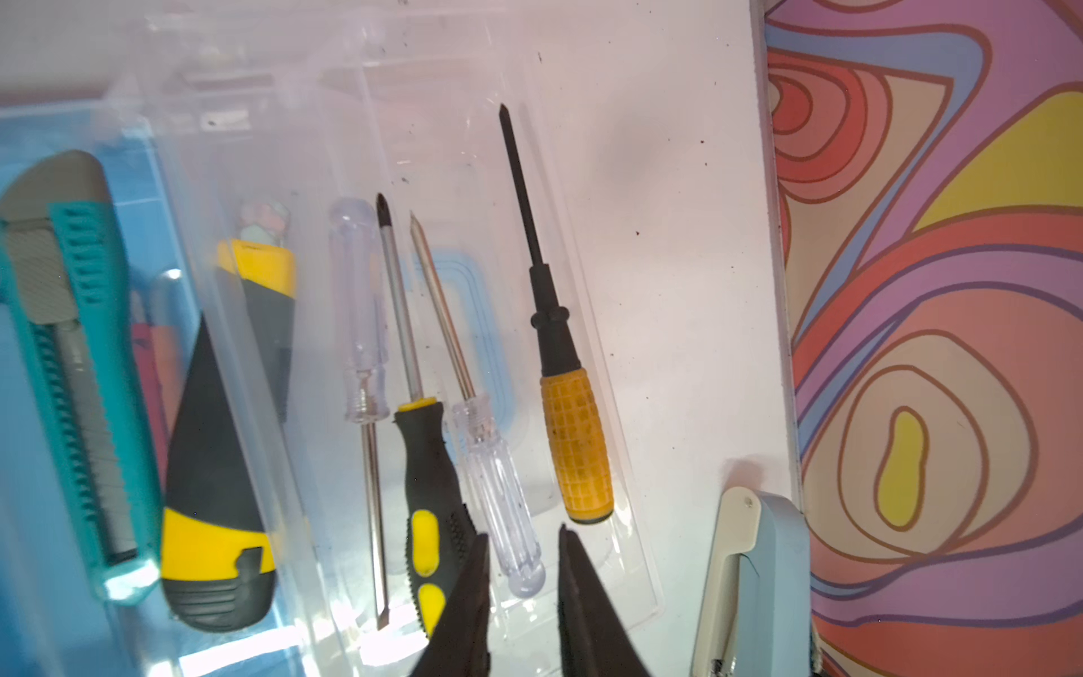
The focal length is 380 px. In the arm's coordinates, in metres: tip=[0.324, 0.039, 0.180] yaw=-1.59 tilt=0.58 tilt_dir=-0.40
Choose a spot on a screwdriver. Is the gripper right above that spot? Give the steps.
Screwdriver: pixel (573, 424)
Where the gripper would land: (456, 433)
Offset right in the image ≈ 0.034 m
Offset up in the image ≈ 0.023 m
Image right, in the arm's axes = (cos(yaw), sin(yaw)) = (cos(-1.59), sin(-1.59)) = (-0.019, -1.000)
Image up, in the arm's axes = (-sin(yaw), cos(yaw)) = (1.000, -0.019)
Move = offset right * image right + offset up * image up = 0.034 * (-0.019, -1.000) + 0.023 * (1.000, -0.019) = (0.022, -0.034) m
Target = tip + move = (0.324, 0.039) + (0.022, -0.034) = (0.346, 0.005) m
Length of the move = sqrt(0.022^2 + (-0.034)^2) = 0.040 m
Lined up (within 0.02 m)? 0.040 >= 0.02, so no
